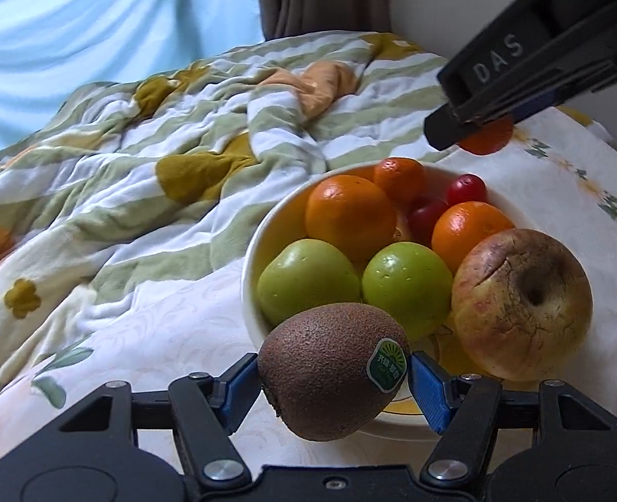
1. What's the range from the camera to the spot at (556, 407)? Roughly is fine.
Roughly 7 centimetres from the viewpoint.
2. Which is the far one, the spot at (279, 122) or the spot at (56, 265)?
The spot at (279, 122), it's more distant.
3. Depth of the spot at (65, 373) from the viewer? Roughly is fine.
It's roughly 22 centimetres from the lens.
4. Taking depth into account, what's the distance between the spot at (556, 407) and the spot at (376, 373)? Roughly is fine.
Just about 6 centimetres.
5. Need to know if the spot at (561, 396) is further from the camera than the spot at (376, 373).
No
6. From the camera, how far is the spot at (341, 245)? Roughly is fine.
Roughly 22 centimetres from the viewpoint.
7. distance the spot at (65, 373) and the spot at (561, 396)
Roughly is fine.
They're about 28 centimetres apart.
